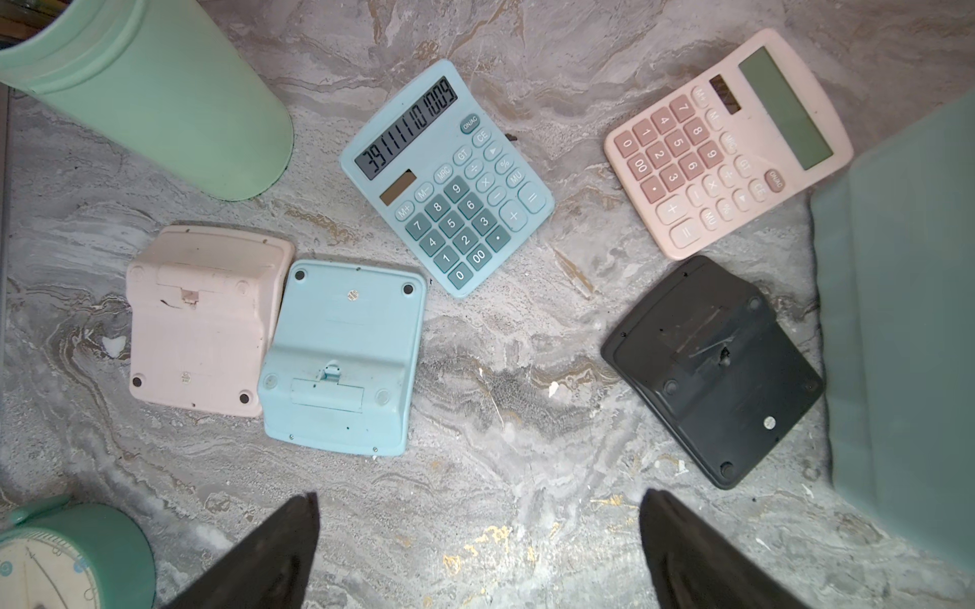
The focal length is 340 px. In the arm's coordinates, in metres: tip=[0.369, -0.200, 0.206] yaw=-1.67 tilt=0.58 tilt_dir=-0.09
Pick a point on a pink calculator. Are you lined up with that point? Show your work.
Pink calculator: pixel (727, 142)
Spot straight below the gripper: (480, 404)
Error right in the picture ~ 0.199 m
Error up in the picture ~ 0.197 m
Picture right, in the arm's axes = (cos(yaw), sin(yaw)) = (cos(-1.67), sin(-1.67)) = (-0.099, -0.995)
Picture up, in the arm's axes = (-sin(yaw), cos(yaw)) = (0.995, -0.099)
Move = error right * picture right + error up * picture up = 0.199 * (-0.099, -0.995) + 0.197 * (0.995, -0.099) = (0.176, -0.218) m
New position = tip + move = (0.369, -0.200) + (0.176, -0.218) = (0.545, -0.418) m
Distance to move = sqrt(0.176**2 + (-0.218)**2) = 0.280 m
Lined up (within 0.02 m)? 0.280 >= 0.02, so no
